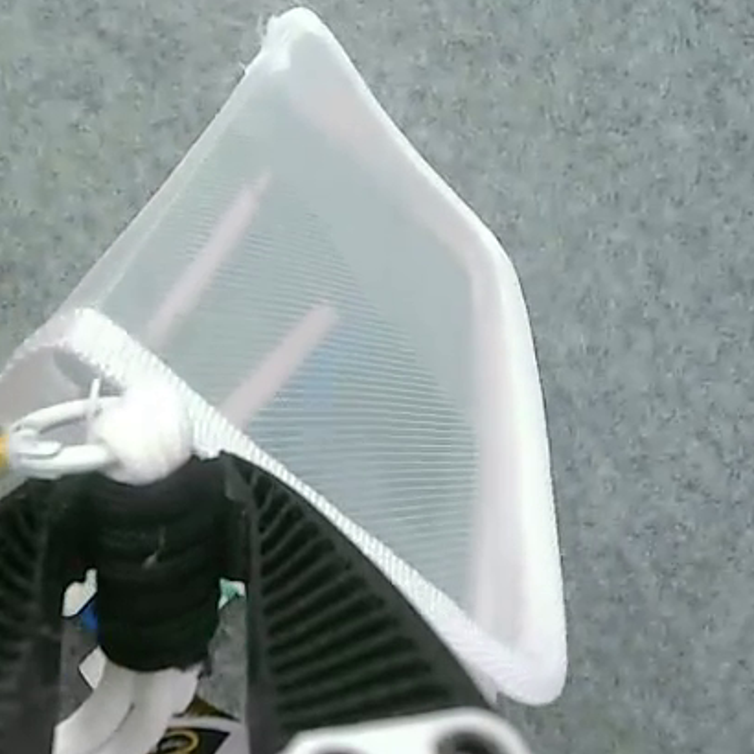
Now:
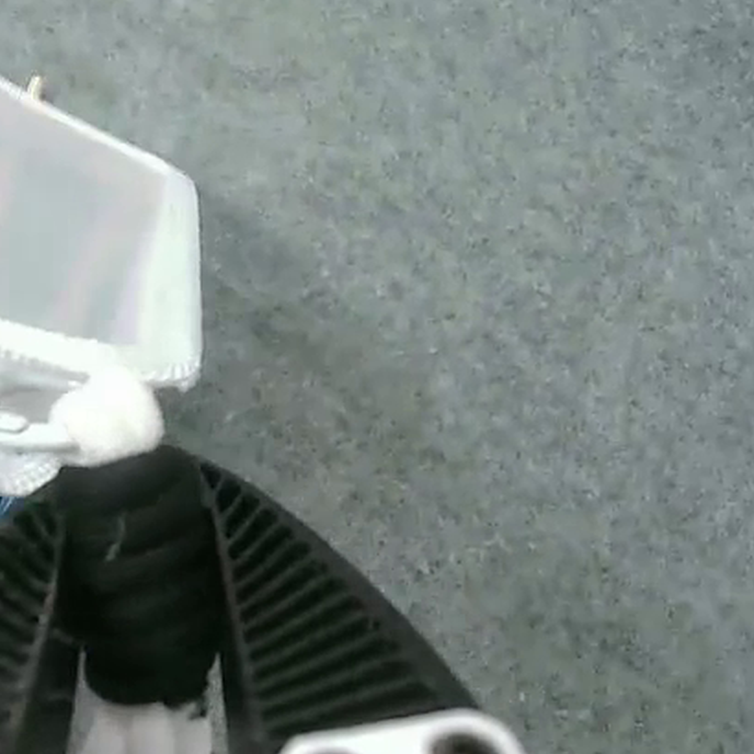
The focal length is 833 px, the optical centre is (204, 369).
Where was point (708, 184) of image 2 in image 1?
out of view
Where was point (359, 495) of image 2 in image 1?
hidden
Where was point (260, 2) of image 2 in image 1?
[505, 158]
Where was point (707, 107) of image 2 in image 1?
out of view
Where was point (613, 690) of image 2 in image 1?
out of view
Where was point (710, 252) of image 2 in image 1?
out of view
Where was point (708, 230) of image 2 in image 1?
out of view
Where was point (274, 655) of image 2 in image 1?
on the gripper
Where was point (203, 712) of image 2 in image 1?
on the gripper
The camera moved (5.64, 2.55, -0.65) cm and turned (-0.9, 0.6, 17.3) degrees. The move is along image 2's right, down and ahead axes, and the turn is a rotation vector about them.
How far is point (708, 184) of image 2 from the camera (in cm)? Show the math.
Same point in image 1: out of view, so can't triangulate
Estimated depth ≈ 31.2 cm
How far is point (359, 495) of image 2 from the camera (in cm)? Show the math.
Same point in image 1: hidden, so can't triangulate
Estimated depth ≈ 28.1 cm
